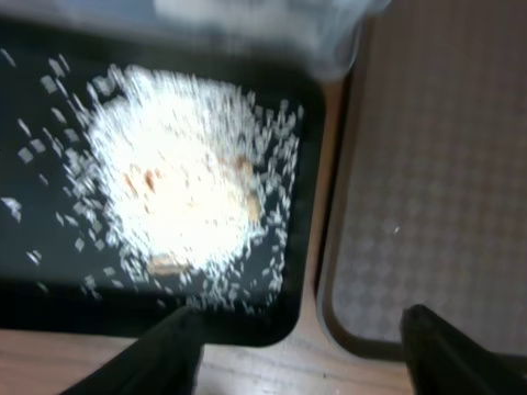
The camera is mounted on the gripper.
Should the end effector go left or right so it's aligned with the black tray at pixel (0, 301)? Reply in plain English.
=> Measured against the claw, the black tray at pixel (0, 301) lies left.
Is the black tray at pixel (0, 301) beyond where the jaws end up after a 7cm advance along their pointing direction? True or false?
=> true
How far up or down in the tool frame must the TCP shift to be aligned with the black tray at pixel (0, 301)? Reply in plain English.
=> The up/down move of the end effector in its own frame that lines it up with the black tray at pixel (0, 301) is 9.4cm down.
